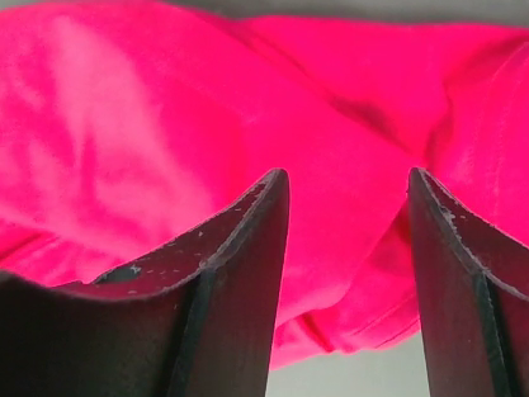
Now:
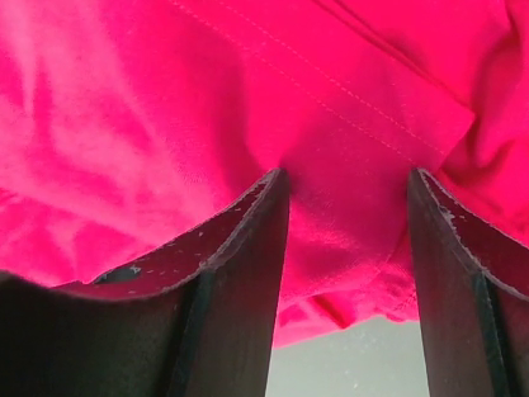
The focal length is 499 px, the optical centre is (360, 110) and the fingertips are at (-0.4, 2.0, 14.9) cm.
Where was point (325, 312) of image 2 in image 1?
[313, 335]
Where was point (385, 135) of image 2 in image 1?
[355, 185]
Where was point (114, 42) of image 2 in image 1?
[147, 115]
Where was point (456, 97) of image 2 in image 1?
[411, 156]
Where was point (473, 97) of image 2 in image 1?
[424, 158]
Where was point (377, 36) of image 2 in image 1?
[350, 111]
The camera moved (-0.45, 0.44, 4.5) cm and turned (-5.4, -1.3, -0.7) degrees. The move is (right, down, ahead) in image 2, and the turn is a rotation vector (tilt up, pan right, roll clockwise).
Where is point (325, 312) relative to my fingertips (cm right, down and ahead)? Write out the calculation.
Same point in image 1: (313, 335)
Lens distortion: small
Without the rotation = (313, 335) rotated by (5.4, 1.3, 0.7) degrees = (324, 280)
Disparity in y = 280 - 312 = -32 px
Pixels from centre = 280 - 110 = 170 px
Depth = (focal length * move down - pixels from centre * move ahead) / disparity = (499 * 0.44 - 170 * 4.5) / (-32) = (219.56 - 765) / (-32) = -545.44 / (-32) = 17.0 cm
Right of the camera = (x - centre x) * depth / focal length = (325 - 360) * 17.0 / 499 = -1.2 cm
Down from the camera = (y - centre y) * depth / focal length = (312 - 110) * 17.0 / 499 = 6.9 cm
Offset = (right, down, depth) - fingertips = (-1.2, 6.9, 17.0) - (-0.4, 2.0, 14.9) = (-0.8, 4.9, 2.1) cm
Would the fingertips close on that exact spot? no
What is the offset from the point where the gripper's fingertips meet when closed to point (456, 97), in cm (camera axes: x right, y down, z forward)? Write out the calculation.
Same point in image 1: (411, 156)
Lens distortion: small
Without the rotation = (411, 156) rotated by (5.4, 1.3, 0.7) degrees = (422, 110)
Disparity in x = 422 - 456 = -34 px
Pixels from centre = 422 - 360 = 62 px
Depth = (focal length * move right - pixels from centre * move ahead) / disparity = (499 * (-0.45) - 62 * 4.5) / (-34) = (-224.55 - 279) / (-34) = -503.55 / (-34) = 14.8 cm
Right of the camera = (x - centre x) * depth / focal length = (456 - 360) * 14.8 / 499 = 2.8 cm
Down from the camera = (y - centre y) * depth / focal length = (97 - 110) * 14.8 / 499 = -0.4 cm
Offset = (right, down, depth) - fingertips = (2.8, -0.4, 14.8) - (-0.4, 2.0, 14.9) = (3.2, -2.4, -0.1) cm
Would the fingertips close on that exact spot? no
